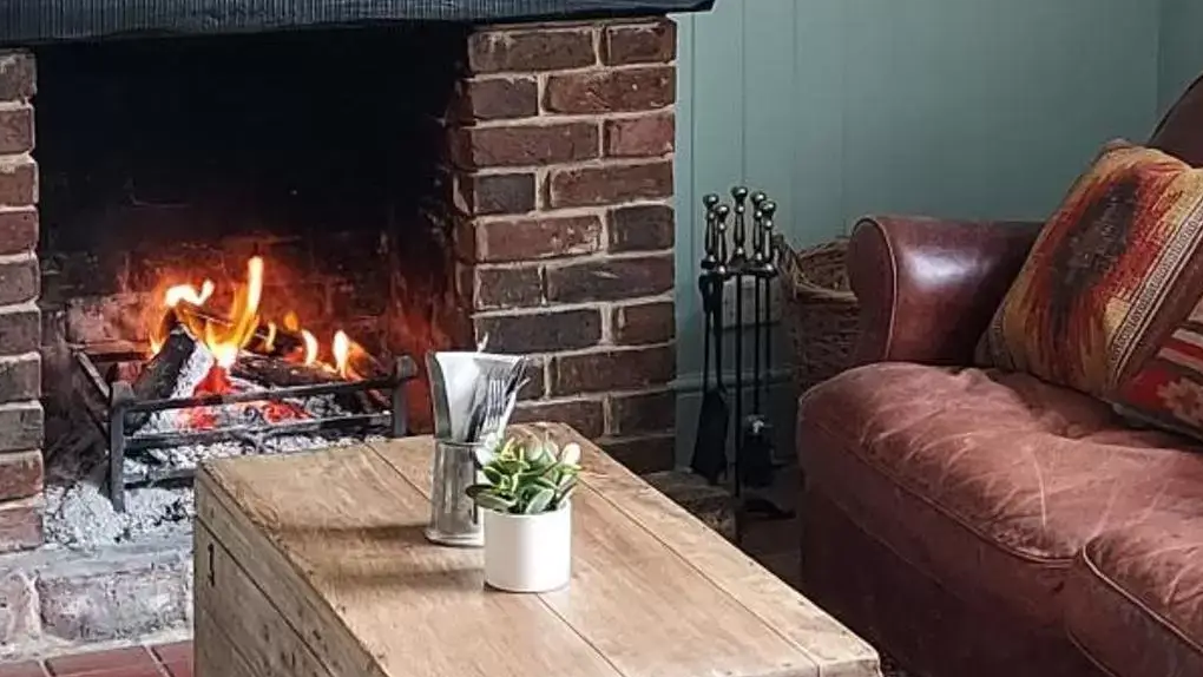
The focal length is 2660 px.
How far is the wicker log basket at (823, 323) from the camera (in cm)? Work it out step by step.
Edges: (817, 243), (826, 380)
Physical size ≈ 22.6 cm
Size in the image = sqrt((826 - 817)^2 + (380 - 243)^2) = 137 px
Distance from the camera = focal length * physical size / size in the image = 2660 * 22.6 / 137 = 438.8 cm
